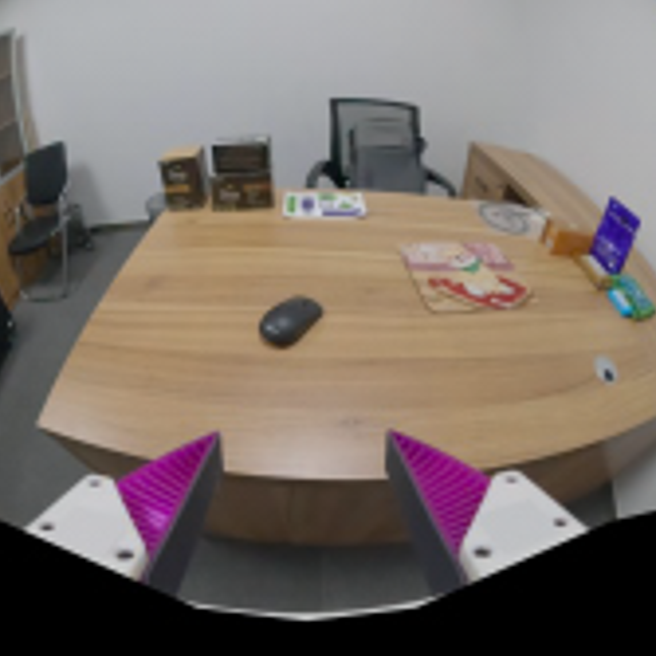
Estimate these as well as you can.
[INFO] viewer distance to the mouse at pixel (288, 320): 49.3 centimeters
[INFO] the black office chair at pixel (382, 147) depth estimate: 130.0 centimeters
[INFO] 3D dist the large wooden counter at pixel (143, 363) to the black office chair at pixel (382, 147): 128.0 centimeters
[INFO] foreground pick, the spot at (418, 41) vs the large wooden counter at pixel (143, 363): the large wooden counter at pixel (143, 363)
[INFO] depth separation the spot at (524, 320) to the spot at (198, 151): 14.2 centimeters
[INFO] the spot at (422, 174) / the mouse at pixel (288, 320) distance: 115.0 centimeters
